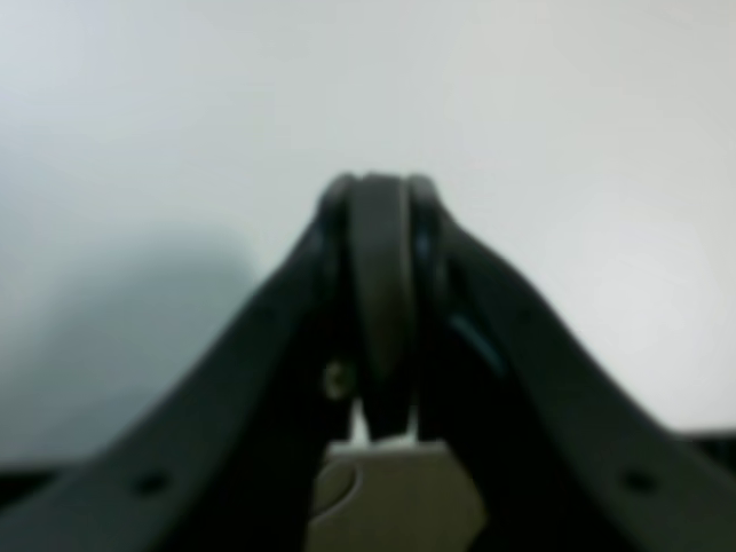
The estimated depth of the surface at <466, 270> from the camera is 0.090m.
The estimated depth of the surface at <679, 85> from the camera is 0.182m.
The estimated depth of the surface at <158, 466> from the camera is 0.060m.
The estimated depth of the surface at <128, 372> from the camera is 0.159m.
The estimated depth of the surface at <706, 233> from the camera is 0.177m.
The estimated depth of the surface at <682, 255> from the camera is 0.175m.
